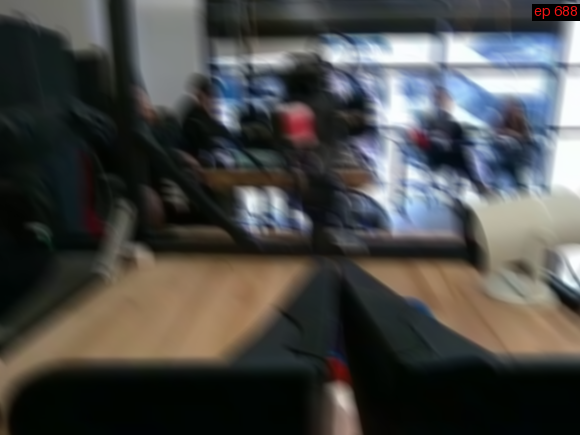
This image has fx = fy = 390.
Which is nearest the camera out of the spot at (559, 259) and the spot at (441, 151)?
The spot at (559, 259).

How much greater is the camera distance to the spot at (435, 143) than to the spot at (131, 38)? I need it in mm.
2867 mm.

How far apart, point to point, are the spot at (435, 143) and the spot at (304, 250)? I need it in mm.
3188 mm.

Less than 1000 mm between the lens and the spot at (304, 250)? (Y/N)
Y.

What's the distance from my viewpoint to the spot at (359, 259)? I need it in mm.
751 mm.

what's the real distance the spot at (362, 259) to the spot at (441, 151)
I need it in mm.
3240 mm.

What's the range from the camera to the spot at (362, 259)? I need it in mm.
751 mm.

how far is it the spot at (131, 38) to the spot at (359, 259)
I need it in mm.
576 mm.

